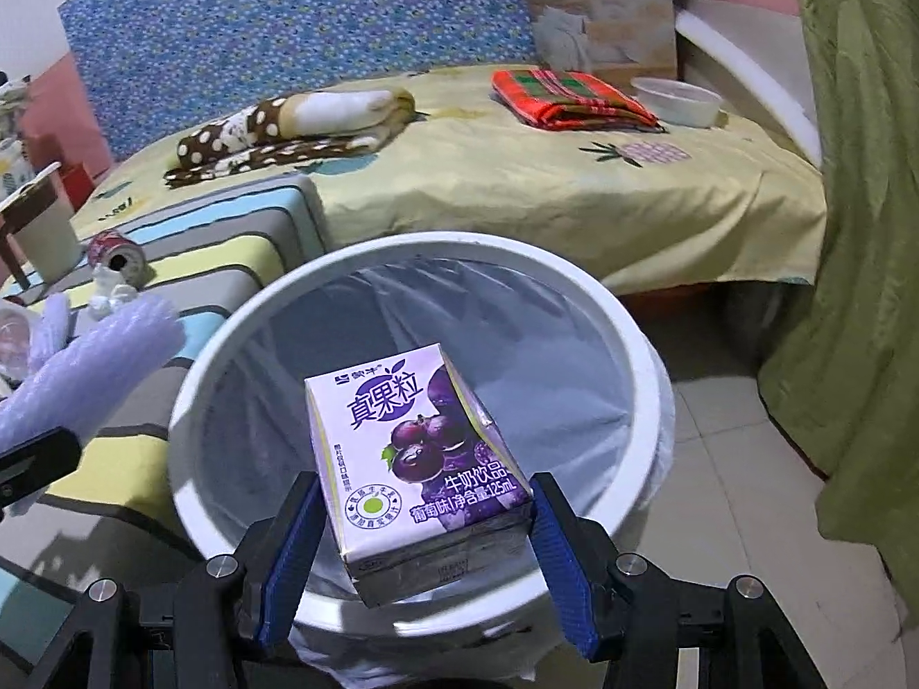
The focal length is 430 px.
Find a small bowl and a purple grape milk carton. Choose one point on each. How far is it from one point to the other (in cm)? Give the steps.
Small bowl: pixel (675, 102), depth ≈ 65.7 cm
Purple grape milk carton: pixel (425, 491), depth ≈ 10.6 cm
Difference in the image plane ≈ 83.2 cm
Depth difference = 65.7 - 10.6 = 55.1 cm
Distance = √(difference in the image plane² + depth difference²) = √(83.2² + 55.1²) = 99.8 cm
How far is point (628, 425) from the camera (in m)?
0.170
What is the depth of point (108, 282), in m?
0.275
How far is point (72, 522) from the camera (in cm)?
16.8
